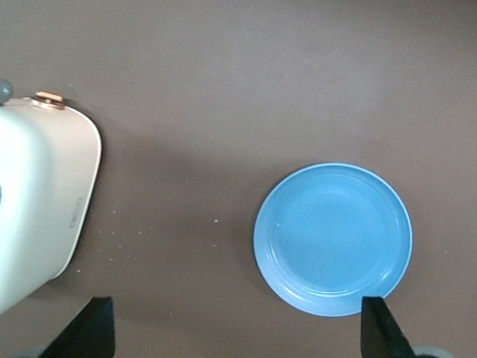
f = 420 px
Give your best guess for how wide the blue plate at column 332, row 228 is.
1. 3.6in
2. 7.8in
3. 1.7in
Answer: 2
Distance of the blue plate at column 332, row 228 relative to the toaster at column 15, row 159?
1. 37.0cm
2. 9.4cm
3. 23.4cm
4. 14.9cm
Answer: 1
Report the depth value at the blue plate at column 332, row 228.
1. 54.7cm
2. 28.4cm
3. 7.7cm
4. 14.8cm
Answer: 1
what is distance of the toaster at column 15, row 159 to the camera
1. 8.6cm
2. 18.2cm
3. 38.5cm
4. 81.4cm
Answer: 3
